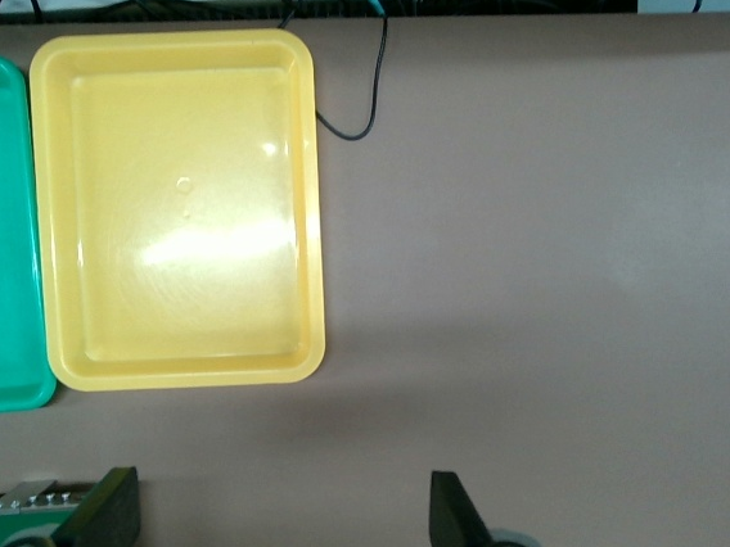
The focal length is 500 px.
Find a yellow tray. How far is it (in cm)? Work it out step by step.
Location: (174, 139)
Edge pixels: (169, 33), (185, 385)
Size in the image = √((185 − 169)² + (385 − 33)²) = 352 px
Real size ≈ 33.2 cm
Depth = focal length × real size ÷ size in the image = 500 × 33.2 ÷ 352 = 47.2 cm
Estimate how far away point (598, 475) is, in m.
0.523
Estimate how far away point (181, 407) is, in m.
0.503
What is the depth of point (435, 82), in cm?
49.9
